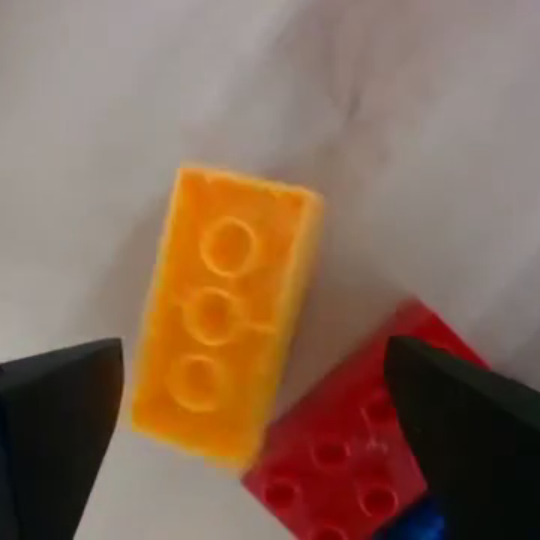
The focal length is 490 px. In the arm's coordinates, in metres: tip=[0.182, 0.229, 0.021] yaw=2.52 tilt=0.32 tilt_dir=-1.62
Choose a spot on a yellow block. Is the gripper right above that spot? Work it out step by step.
Yellow block: at (227, 306)
Going straight down, the gripper lands at: (254, 359)
Error right in the picture ≈ -0.005 m
Error up in the picture ≈ 0.012 m
Picture right, in the arm's axes = (cos(yaw), sin(yaw)) = (cos(2.52), sin(2.52)) = (-0.813, 0.582)
Picture up, in the arm's axes = (-sin(yaw), cos(yaw)) = (-0.582, -0.813)
Move = error right × picture right + error up × picture up = -0.005 × (-0.813, 0.582) + 0.012 × (-0.582, -0.813) = (-0.003, -0.013) m
Goal = tip + move = (0.182, 0.229) + (-0.003, -0.013) = (0.179, 0.216) m
Length of the move = √((-0.003)² + (-0.013)²) = 0.013 m
Lined up (within 0.02 m)? 0.013 < 0.02, so yes
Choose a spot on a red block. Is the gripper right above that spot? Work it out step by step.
Red block: at (354, 452)
Going straight down, the gripper lands at: (254, 359)
Error right in the picture ≈ 0.022 m
Error up in the picture ≈ -0.021 m
Picture right, in the arm's axes = (cos(yaw), sin(yaw)) = (cos(2.52), sin(2.52)) = (-0.813, 0.582)
Picture up, in the arm's axes = (-sin(yaw), cos(yaw)) = (-0.582, -0.813)
Move = error right × picture right + error up × picture up = 0.022 × (-0.813, 0.582) + (-0.021) × (-0.582, -0.813) = (-0.006, 0.030) m
Goal = tip + move = (0.182, 0.229) + (-0.006, 0.030) = (0.176, 0.259) m
Length of the move = √((-0.006)² + 0.030²) = 0.031 m
Lined up (within 0.02 m)? 0.031 ≥ 0.02, so no
